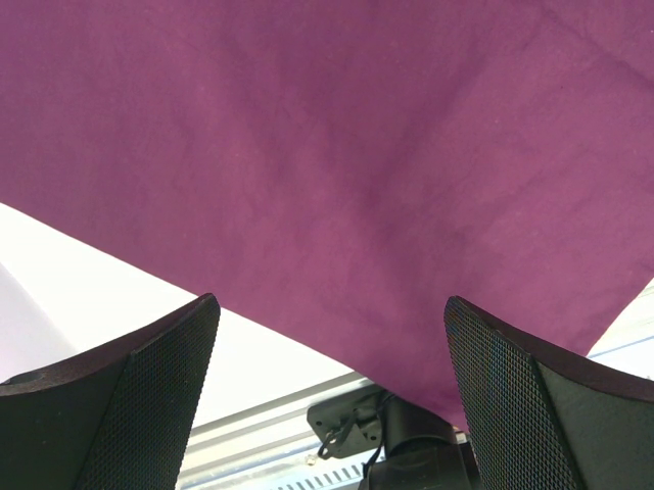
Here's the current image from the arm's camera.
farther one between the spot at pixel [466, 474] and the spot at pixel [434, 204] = spot at pixel [434, 204]
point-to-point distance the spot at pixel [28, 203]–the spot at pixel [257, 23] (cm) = 23.2
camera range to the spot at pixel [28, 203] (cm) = 31.7
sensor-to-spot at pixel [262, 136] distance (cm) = 28.9
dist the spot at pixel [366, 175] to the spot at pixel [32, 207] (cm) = 27.0
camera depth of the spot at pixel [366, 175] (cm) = 29.8
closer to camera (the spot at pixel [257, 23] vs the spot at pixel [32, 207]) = spot at pixel [257, 23]
